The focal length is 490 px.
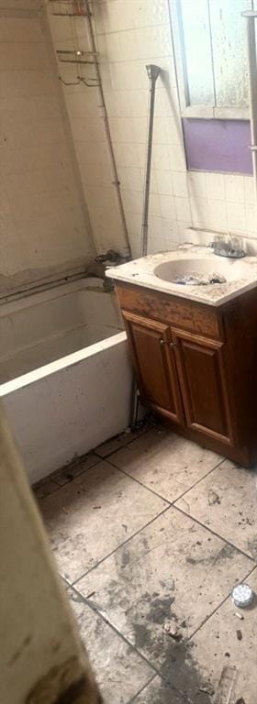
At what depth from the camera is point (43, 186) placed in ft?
9.27

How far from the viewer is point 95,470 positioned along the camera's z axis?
2.22 meters

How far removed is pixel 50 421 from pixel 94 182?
57.4 inches

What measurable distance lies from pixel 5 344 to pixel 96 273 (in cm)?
72

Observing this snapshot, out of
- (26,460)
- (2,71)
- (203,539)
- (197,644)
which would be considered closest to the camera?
(197,644)

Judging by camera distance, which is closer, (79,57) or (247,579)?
(247,579)

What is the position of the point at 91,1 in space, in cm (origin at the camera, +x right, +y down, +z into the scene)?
(-17, -163, 227)

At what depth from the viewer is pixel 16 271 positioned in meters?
2.85

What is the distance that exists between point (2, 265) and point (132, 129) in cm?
103

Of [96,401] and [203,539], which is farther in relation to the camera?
[96,401]

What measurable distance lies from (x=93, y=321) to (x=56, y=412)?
1053 millimetres

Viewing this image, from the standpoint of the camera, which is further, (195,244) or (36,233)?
(36,233)

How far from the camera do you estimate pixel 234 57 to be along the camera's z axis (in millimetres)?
1802

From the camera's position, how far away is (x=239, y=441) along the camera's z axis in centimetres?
197

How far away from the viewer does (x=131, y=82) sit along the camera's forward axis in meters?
2.28

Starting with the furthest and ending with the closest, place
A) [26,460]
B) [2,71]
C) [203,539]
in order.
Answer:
[2,71], [26,460], [203,539]

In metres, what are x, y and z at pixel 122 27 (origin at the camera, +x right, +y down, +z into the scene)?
(-0.03, -1.46, 2.19)

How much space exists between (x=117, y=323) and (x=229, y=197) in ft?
3.63

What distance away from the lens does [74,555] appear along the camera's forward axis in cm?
182

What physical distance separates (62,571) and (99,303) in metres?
1.63

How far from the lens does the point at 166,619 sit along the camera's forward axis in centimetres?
155

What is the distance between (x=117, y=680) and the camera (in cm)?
140

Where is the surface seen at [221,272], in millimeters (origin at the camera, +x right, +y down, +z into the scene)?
(397, -338, 2076)
